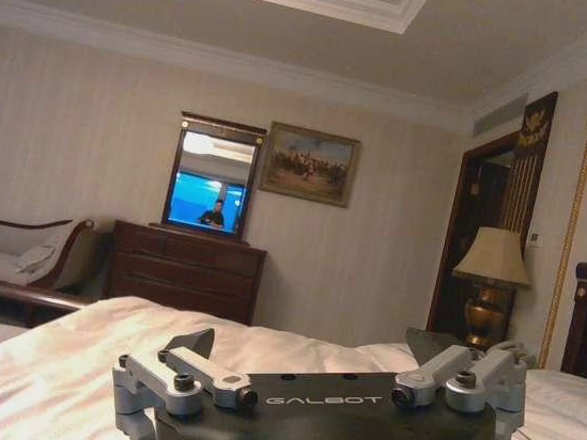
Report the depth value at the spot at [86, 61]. 3.64 m
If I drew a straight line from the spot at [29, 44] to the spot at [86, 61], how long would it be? 0.49 m
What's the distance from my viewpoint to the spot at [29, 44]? 3.60 m
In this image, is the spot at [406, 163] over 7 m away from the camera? nope
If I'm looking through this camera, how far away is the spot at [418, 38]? 2.90 m
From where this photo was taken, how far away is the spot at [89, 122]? 3.62 m
